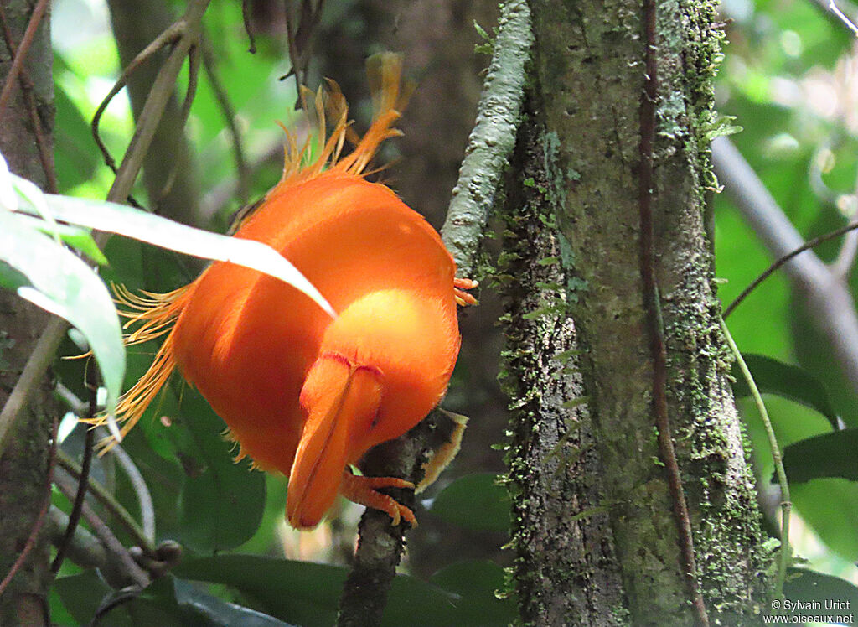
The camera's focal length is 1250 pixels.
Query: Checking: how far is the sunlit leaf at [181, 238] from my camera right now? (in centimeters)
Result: Roughly 50.4 cm.
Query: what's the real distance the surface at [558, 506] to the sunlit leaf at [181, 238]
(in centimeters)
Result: Looks like 34.1 cm.
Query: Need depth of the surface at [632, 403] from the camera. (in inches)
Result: Roughly 26.1 in.
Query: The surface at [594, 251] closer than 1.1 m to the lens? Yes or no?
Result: Yes.
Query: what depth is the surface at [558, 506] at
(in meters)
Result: 0.756 m, roughly.
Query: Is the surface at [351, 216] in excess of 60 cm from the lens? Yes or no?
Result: Yes.
